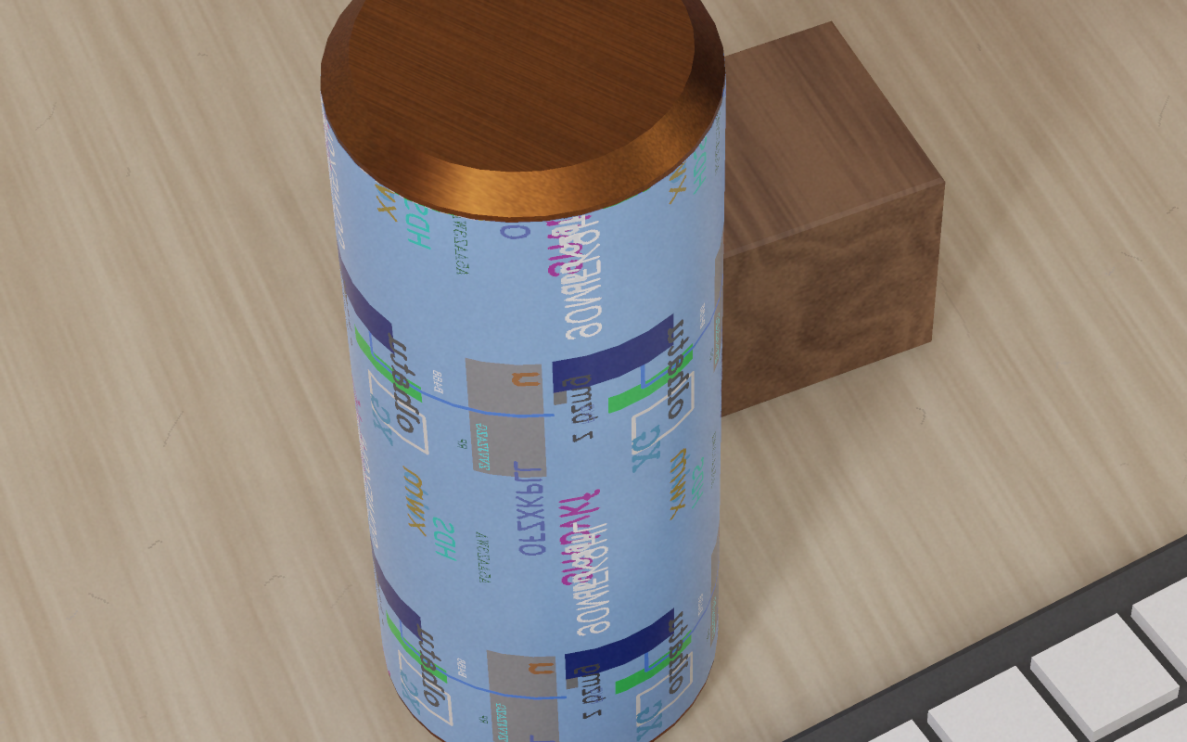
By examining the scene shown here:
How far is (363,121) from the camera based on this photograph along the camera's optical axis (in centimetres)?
44.1

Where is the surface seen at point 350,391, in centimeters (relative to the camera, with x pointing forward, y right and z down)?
(58.5, -4.1, 0.4)

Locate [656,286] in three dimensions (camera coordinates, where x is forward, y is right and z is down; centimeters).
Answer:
(45.3, 0.8, -1.1)

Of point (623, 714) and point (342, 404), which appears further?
point (342, 404)

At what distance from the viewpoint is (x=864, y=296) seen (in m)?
0.57

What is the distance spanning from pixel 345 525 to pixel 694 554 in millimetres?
81

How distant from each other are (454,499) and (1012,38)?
199 mm

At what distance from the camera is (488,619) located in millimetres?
501

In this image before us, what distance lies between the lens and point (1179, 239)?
0.60 metres

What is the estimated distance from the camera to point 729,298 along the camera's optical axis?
0.56 metres

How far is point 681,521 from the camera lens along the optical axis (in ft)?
1.63

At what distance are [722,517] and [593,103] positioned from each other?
0.14 m

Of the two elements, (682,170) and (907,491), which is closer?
(682,170)

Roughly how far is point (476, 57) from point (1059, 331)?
6.93 inches

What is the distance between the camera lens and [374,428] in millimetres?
486

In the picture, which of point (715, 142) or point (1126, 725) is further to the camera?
point (1126, 725)

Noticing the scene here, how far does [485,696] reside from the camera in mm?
517

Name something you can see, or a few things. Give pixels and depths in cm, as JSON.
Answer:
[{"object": "can", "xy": [535, 352], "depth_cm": 45.3}]
